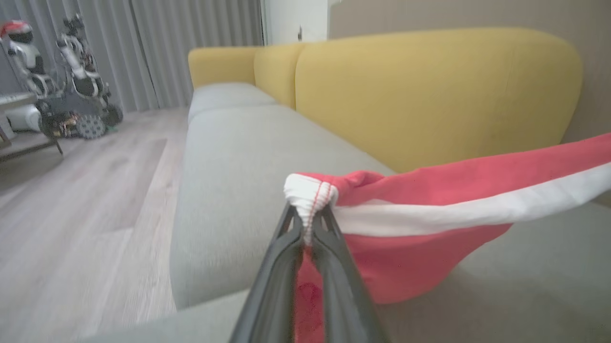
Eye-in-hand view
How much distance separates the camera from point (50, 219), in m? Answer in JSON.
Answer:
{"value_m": 0.991}
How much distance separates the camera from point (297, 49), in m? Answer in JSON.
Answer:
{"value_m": 1.353}
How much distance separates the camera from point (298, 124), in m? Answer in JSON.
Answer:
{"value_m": 0.964}
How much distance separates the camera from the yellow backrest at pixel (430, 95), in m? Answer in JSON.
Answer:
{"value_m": 0.535}
